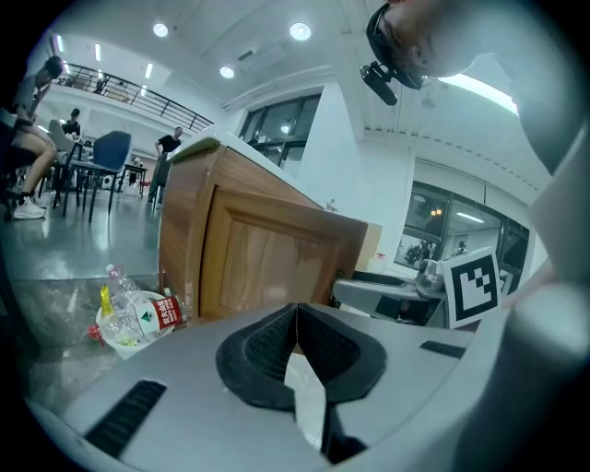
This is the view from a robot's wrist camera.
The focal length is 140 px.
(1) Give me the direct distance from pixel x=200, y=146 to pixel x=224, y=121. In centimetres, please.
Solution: My estimate is 714 cm.
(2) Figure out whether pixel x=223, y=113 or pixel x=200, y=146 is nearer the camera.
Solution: Pixel x=200, y=146, I think.
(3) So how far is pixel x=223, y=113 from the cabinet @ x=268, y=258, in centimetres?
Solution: Around 740 cm.
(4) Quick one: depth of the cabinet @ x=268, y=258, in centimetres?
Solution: Roughly 24 cm from the viewpoint.
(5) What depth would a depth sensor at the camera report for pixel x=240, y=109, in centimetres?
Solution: Roughly 448 cm.
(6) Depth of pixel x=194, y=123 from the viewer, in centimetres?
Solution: That's 383 cm.
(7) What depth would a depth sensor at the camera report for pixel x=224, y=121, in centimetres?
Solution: About 470 cm.
